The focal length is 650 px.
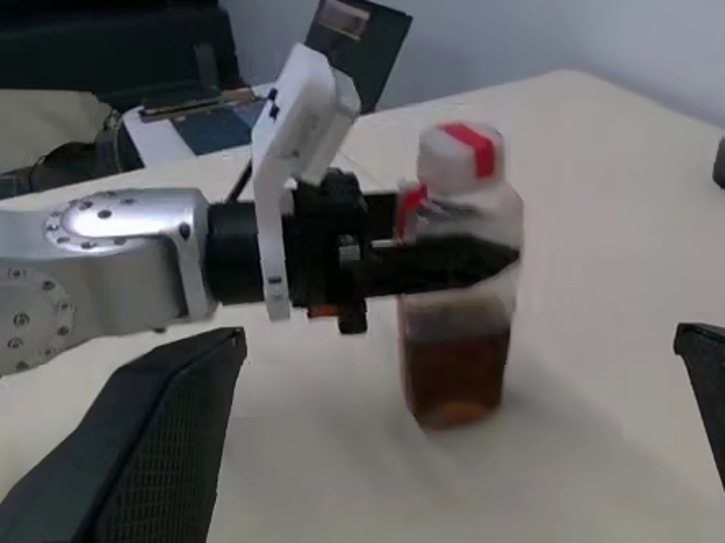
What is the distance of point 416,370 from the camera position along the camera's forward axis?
33.5 cm

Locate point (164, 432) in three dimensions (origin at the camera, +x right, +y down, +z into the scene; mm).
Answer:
(-22, 18, 72)

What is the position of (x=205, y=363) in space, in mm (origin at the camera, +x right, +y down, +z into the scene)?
(-20, 12, 85)

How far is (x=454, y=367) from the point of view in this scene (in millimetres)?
331

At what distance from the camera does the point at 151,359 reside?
0.274ft

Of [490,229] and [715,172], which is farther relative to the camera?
[715,172]

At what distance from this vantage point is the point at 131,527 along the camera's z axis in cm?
6.5

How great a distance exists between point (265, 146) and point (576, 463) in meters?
0.223

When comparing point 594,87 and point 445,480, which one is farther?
point 594,87

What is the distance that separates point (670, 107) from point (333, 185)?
2.001 ft

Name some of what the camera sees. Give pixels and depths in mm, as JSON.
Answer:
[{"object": "bottle", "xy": [457, 359], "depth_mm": 326}]

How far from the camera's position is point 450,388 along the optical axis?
0.341 meters

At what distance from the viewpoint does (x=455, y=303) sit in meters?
0.304

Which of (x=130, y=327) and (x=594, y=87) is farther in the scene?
(x=594, y=87)

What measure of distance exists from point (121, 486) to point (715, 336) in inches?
3.17

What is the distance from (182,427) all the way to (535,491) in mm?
280

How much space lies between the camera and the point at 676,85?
734 mm

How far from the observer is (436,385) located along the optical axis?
0.339 metres
